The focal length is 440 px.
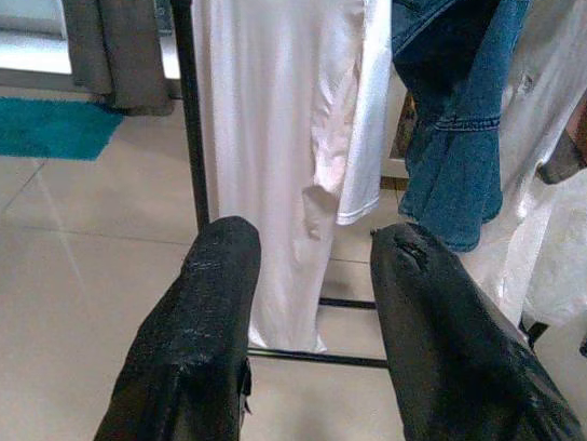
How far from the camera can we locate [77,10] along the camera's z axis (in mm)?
1103

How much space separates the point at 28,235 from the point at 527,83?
41.42 inches

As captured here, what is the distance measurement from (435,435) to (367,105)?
0.366 meters

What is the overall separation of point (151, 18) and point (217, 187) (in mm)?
698

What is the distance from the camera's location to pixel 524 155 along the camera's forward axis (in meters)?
0.460

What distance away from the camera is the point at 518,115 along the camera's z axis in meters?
0.457

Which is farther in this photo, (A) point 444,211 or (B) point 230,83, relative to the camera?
(B) point 230,83

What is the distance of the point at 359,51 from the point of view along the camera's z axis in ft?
1.303

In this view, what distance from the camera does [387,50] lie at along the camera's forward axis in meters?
0.387

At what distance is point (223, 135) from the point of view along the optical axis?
2.070ft

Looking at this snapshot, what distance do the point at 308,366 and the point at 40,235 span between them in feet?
2.289

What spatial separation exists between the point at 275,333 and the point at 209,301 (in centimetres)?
78.9

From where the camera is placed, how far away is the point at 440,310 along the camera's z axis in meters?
0.069

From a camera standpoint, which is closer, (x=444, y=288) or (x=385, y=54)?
(x=444, y=288)

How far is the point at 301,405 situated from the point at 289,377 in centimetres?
5.5

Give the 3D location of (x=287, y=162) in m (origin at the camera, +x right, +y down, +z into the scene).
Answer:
(-0.008, -0.072, 0.548)

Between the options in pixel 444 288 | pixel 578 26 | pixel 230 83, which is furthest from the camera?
pixel 230 83

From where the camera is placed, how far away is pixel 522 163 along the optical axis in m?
0.465

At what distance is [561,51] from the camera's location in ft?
1.328

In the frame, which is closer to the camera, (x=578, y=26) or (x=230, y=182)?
(x=578, y=26)

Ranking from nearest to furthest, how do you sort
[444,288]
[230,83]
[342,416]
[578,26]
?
1. [444,288]
2. [578,26]
3. [230,83]
4. [342,416]

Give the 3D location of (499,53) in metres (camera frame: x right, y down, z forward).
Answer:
(0.169, -0.137, 0.359)

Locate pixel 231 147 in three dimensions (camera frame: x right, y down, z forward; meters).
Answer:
(-0.090, -0.106, 0.631)
